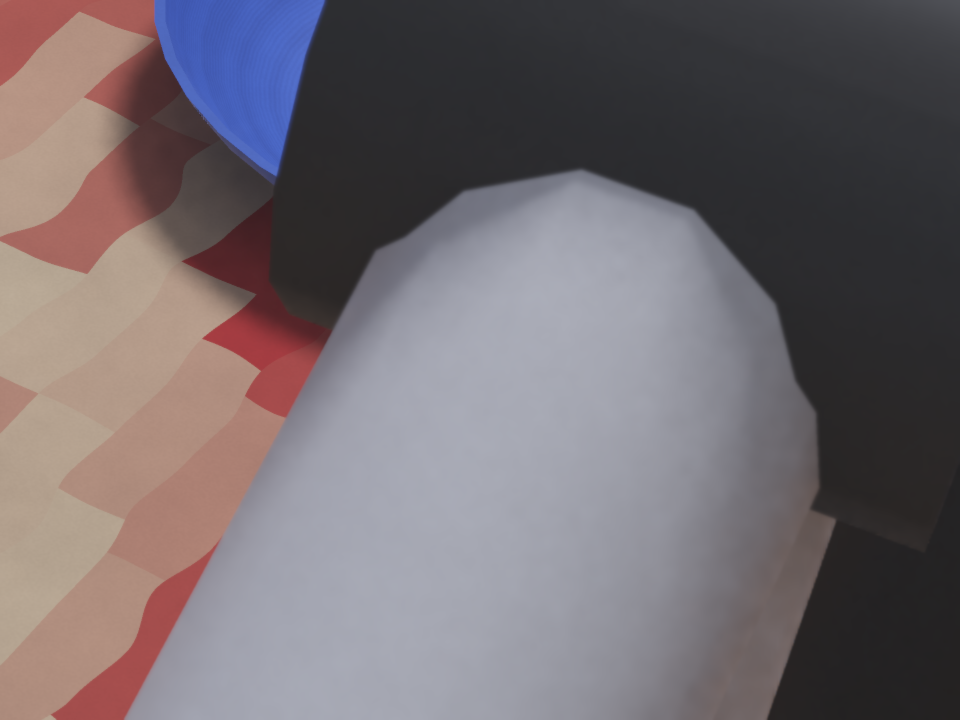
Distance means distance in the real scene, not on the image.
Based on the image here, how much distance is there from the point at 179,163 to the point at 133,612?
0.167 metres

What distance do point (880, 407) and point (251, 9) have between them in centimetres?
59.2

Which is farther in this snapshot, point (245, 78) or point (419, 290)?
point (245, 78)

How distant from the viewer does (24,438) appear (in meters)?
0.773

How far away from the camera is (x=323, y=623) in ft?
0.985

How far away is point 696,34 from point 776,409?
3.8 centimetres

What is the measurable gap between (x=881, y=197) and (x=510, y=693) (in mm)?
62

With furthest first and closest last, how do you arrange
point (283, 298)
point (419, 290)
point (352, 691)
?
point (283, 298), point (419, 290), point (352, 691)

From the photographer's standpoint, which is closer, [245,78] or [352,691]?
[352,691]

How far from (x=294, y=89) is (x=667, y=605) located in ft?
1.934

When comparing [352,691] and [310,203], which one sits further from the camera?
[310,203]

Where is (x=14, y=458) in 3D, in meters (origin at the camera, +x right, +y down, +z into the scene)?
(-0.112, 0.024, 0.767)

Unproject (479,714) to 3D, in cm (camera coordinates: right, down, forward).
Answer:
(0.0, 3.3, 29.7)

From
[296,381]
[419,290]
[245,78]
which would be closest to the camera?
[419,290]

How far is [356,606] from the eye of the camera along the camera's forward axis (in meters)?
0.300

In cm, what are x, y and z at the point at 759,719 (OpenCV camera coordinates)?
(3.3, 4.3, 38.0)

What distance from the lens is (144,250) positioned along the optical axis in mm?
831

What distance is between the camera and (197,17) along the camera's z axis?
2.857ft

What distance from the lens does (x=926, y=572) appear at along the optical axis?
49.1cm

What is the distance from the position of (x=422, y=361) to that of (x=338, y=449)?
0.012m

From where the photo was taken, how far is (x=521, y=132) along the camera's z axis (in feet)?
1.046

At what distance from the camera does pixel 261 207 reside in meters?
0.852

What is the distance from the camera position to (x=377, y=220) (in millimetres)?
328
